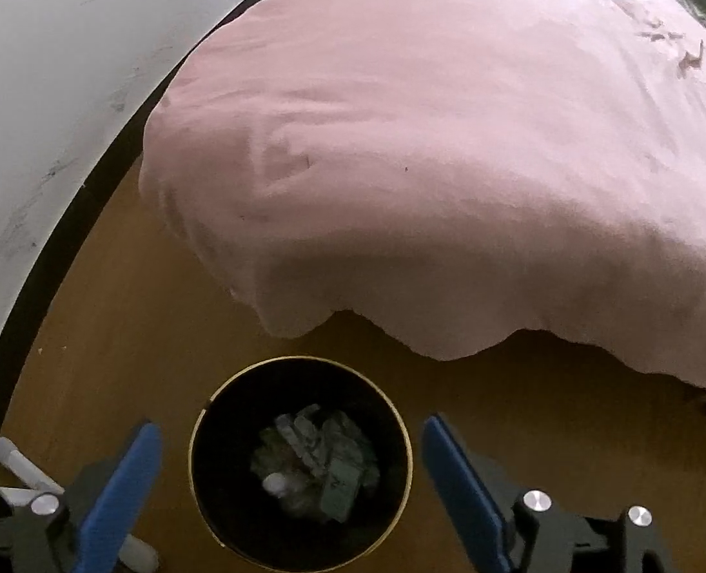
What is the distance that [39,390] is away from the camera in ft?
2.197

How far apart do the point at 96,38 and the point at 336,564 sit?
3.918ft

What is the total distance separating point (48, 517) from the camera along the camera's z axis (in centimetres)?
5.3

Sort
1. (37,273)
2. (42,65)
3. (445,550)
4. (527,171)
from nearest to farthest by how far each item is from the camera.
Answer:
(527,171), (445,550), (42,65), (37,273)

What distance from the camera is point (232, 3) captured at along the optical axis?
1.192 m

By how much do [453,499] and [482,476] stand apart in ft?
0.040

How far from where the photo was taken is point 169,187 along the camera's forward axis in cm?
38.8

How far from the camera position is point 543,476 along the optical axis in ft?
1.821

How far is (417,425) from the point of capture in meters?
0.613

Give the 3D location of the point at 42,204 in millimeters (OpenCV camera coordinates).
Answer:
(-727, -220, 720)

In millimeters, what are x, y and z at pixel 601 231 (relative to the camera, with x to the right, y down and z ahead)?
(210, -50, 283)

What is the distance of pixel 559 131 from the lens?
34.3 cm

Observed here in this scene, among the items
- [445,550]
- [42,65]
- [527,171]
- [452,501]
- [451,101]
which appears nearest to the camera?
[452,501]

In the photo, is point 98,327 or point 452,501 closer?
point 452,501

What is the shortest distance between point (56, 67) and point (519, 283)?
1023 mm

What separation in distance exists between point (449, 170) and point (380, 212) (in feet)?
0.220

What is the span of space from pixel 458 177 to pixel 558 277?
119 mm

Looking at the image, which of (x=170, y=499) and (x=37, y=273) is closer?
(x=170, y=499)

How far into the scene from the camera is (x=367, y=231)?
0.312 m

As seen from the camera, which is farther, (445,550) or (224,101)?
(445,550)

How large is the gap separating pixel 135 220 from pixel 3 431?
639 millimetres

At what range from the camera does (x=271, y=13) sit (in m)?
0.470

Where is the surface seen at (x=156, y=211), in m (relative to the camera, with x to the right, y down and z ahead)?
(-0.235, -0.097, 0.434)
